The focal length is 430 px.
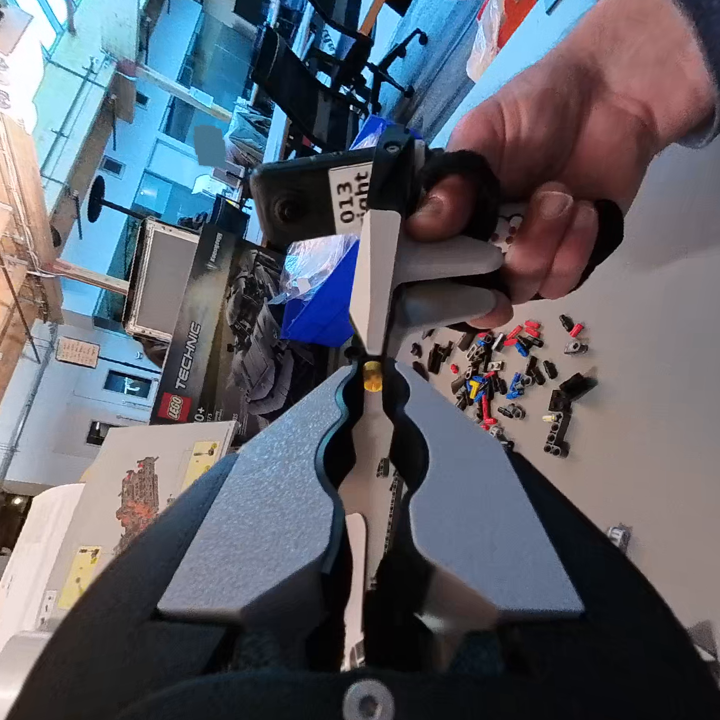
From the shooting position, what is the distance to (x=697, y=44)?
0.199 meters

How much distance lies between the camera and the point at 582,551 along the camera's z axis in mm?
67

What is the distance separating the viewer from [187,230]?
3.216 feet

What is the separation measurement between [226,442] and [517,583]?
0.491 m

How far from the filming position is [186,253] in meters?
0.988

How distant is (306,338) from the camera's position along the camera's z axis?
0.728 m

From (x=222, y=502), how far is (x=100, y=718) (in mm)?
36

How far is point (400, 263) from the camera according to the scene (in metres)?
0.175

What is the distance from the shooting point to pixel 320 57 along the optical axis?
9.653 feet

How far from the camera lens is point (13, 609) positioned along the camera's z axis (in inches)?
19.41

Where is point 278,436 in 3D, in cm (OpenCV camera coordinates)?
(-1.9, 1.9, 9.9)

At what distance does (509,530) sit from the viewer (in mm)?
72

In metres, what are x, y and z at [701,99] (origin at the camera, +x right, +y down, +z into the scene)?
(0.156, -0.116, 0.206)

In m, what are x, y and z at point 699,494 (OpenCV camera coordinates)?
(0.178, 0.071, 0.210)

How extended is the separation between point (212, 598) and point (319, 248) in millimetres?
602
